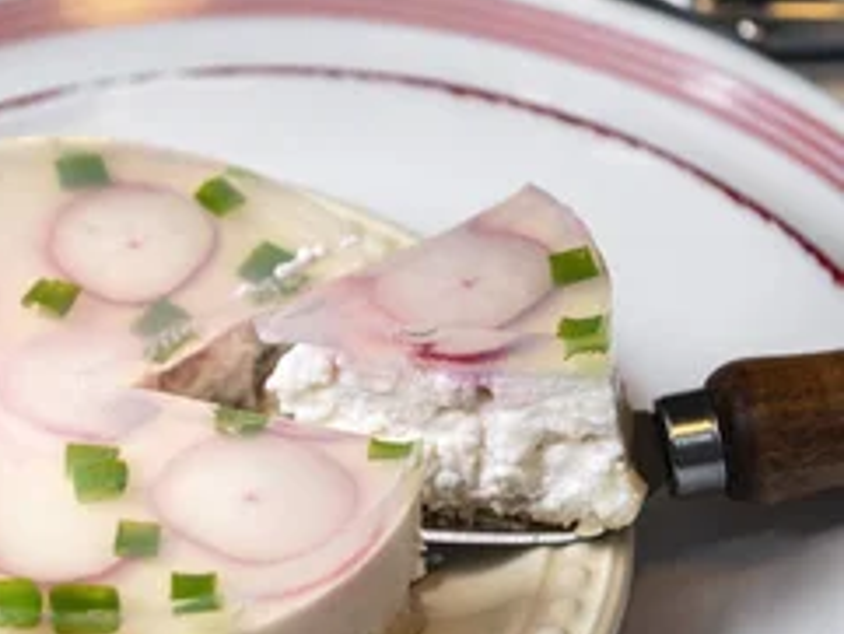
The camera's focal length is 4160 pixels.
The slice of cheesecake at (x=474, y=369) has a depth from the camera of 25.6in.
Tip to tip, the pink radish slice at (x=257, y=499) measures about 1.2in.
From the image, the width of the slice of cheesecake at (x=474, y=369) is estimated at 2.1in.
Measured from the camera, the savory cheesecake at (x=50, y=474) is 25.2in away.
